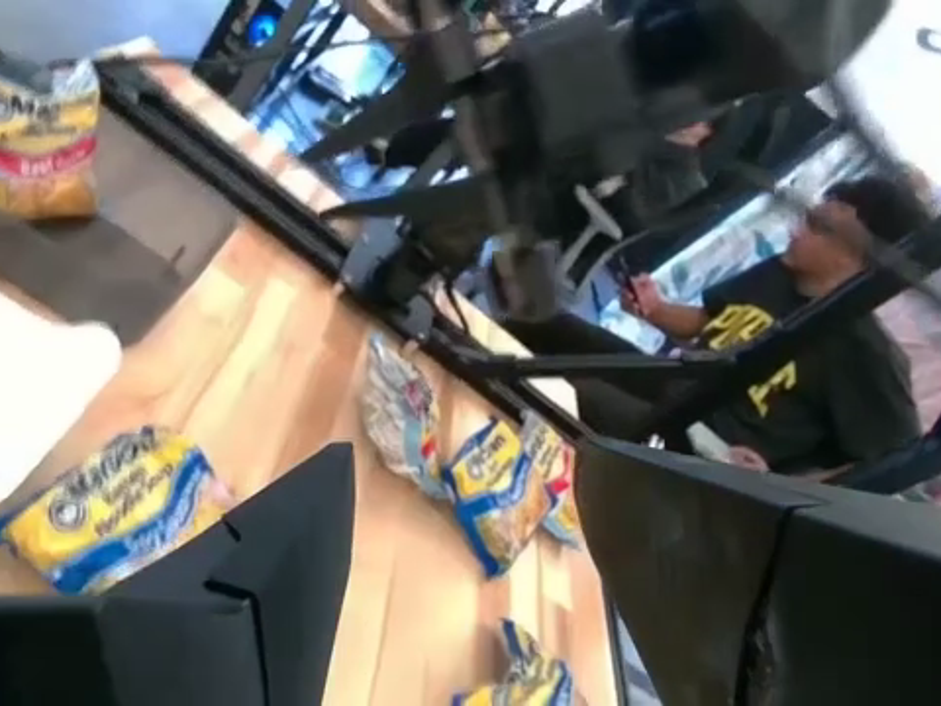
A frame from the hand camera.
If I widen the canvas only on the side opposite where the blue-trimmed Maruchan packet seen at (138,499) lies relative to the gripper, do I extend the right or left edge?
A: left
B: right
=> B: right
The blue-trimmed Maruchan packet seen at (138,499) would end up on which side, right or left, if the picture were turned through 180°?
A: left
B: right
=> B: right
